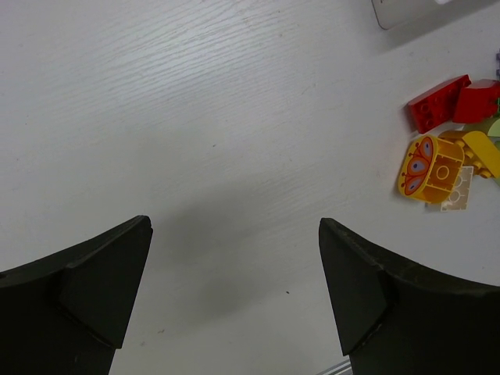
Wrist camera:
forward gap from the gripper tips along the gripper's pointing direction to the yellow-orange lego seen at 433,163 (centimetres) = 12
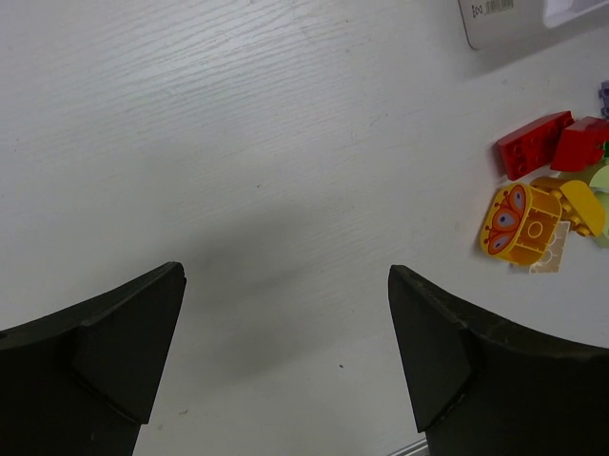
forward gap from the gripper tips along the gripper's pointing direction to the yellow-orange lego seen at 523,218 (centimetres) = 11
